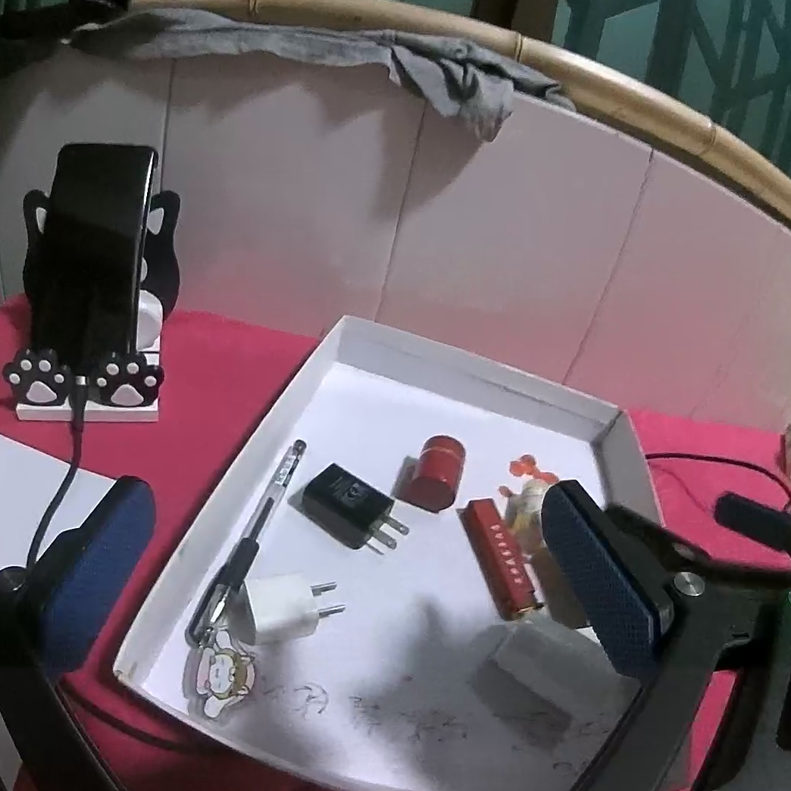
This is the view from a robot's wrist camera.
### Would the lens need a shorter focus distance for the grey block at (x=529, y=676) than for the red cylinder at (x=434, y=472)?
yes

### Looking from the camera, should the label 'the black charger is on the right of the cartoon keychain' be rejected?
no

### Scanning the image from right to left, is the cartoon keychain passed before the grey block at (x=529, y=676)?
no

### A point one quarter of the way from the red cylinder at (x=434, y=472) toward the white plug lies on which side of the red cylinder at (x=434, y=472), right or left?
left

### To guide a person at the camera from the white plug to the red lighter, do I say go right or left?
right

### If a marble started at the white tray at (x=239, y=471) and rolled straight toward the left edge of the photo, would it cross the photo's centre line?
no

